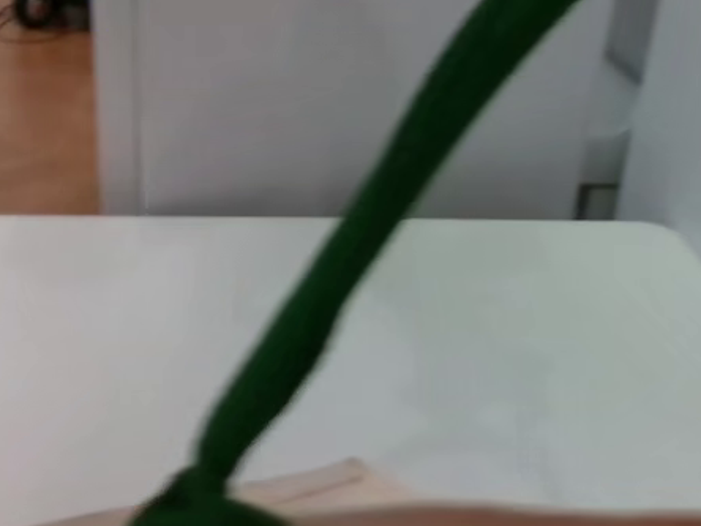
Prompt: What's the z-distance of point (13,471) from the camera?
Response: 47.8 cm

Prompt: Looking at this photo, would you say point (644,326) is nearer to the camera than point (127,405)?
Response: no

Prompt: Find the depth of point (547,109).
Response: 80.7 cm

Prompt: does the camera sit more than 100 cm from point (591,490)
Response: no

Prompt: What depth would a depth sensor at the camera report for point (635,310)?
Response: 64.6 cm

